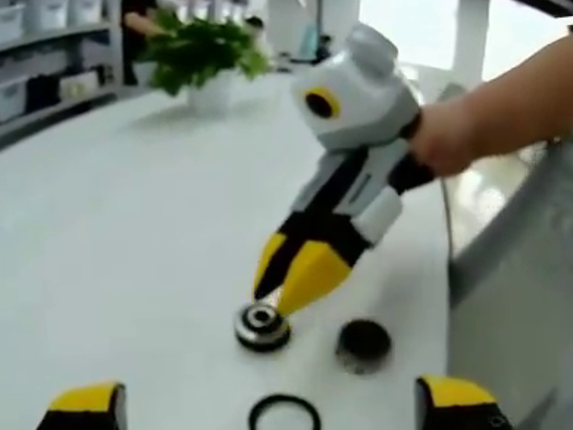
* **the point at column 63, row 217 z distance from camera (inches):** 14.3
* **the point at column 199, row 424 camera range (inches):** 6.4
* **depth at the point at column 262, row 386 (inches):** 7.6
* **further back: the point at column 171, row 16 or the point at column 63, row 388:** point at column 171, row 16
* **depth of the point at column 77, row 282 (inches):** 10.3
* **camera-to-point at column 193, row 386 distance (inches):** 7.4
